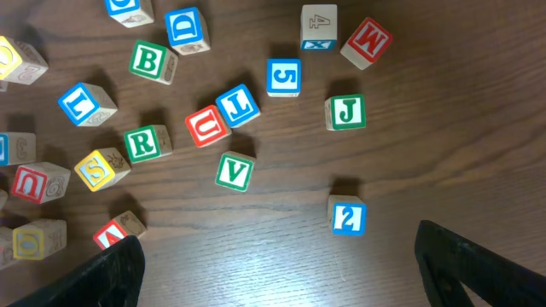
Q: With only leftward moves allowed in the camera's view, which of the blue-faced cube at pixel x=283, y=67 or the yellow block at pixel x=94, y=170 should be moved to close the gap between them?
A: The blue-faced cube
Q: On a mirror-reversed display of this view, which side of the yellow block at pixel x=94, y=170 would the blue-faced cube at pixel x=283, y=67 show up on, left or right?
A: Left
